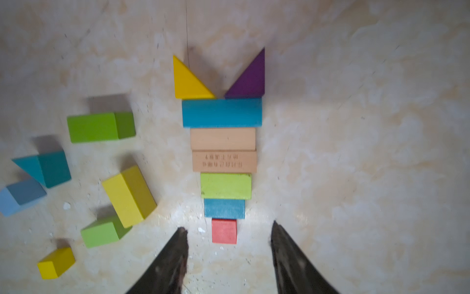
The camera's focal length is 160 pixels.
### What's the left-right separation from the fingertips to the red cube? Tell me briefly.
For the red cube: 0.7cm left.

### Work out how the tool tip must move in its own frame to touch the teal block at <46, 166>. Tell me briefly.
Move 23.1cm left, 3.0cm down and 10.7cm forward.

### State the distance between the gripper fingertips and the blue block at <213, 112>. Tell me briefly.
I'd put it at 12.1cm.

